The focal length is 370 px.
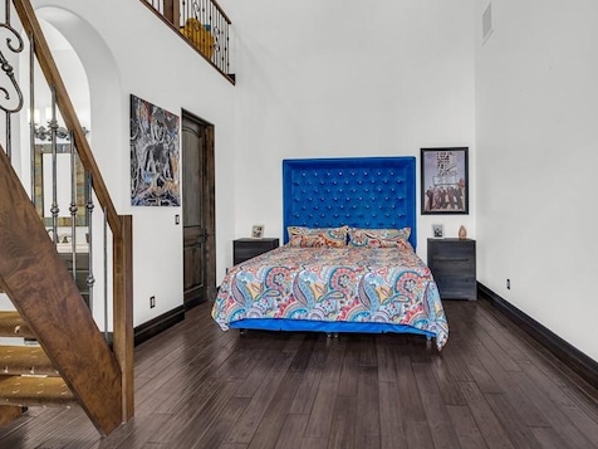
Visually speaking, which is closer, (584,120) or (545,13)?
(584,120)

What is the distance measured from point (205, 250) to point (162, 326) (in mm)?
1316

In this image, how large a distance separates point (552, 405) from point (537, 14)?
2967mm

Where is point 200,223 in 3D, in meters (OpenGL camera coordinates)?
(-1.22, 0.02, -4.80)

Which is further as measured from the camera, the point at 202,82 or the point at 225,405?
the point at 202,82

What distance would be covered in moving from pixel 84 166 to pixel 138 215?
62.0 inches

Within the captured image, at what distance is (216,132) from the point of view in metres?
4.92

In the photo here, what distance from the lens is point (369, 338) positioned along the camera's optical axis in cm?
327

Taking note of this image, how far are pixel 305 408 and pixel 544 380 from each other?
1581 millimetres

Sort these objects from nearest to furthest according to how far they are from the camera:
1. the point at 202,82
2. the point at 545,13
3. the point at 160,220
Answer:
the point at 545,13 < the point at 160,220 < the point at 202,82

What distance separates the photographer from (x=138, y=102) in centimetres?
335

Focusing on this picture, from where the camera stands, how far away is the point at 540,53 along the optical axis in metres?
2.77

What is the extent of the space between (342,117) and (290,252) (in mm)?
2192

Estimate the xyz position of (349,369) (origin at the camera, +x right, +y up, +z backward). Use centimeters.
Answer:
(38, -104, -266)

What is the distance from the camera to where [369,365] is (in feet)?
8.86

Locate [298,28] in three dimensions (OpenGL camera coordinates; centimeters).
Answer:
(1, 285, -527)

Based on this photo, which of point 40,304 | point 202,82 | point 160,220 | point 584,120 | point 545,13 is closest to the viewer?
point 40,304

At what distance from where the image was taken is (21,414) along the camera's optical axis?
2.27 meters

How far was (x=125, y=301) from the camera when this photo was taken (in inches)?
82.4

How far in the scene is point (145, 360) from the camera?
118 inches

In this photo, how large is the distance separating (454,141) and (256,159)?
9.28 ft

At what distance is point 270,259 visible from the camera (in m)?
3.72

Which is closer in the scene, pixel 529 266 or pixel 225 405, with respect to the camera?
pixel 225 405
